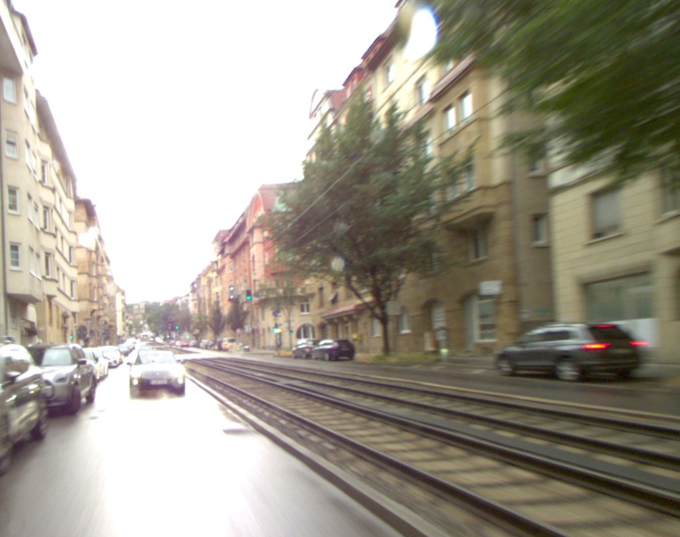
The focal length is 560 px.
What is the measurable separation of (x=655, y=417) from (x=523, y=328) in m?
17.1

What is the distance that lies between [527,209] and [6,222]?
937 inches

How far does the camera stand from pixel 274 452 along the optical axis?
790cm

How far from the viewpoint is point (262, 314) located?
77747 millimetres

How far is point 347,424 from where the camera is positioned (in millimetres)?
11212

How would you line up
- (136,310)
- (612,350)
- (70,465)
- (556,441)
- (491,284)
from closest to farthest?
(70,465)
(556,441)
(612,350)
(491,284)
(136,310)

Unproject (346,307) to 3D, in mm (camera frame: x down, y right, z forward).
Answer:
(3161, 4, 45878)

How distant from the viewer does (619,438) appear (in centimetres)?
971

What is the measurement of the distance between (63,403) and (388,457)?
23.0 feet

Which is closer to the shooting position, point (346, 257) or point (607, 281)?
point (607, 281)

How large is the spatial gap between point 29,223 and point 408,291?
2309cm

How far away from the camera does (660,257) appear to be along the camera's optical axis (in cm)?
2182

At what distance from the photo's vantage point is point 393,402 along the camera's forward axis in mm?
13478

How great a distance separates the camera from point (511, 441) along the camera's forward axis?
9.27m

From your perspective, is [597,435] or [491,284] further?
[491,284]

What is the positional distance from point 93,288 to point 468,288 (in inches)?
1972

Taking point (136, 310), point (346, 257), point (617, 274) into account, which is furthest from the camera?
point (136, 310)

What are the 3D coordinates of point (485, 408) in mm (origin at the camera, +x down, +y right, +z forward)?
(3023, 2868, 12931)

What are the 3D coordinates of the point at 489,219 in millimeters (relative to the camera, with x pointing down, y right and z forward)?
(-2076, 6422, 30307)

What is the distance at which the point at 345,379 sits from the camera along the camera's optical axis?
68.1ft

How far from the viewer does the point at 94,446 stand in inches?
322

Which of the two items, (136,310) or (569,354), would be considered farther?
(136,310)

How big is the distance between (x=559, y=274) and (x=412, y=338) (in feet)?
41.5
